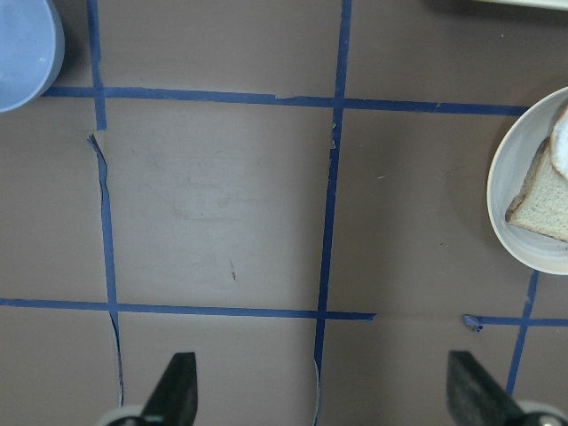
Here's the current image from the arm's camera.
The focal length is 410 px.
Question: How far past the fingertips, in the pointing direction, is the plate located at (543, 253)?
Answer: 289 millimetres.

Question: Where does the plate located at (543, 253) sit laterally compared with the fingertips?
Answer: Right 265 millimetres.

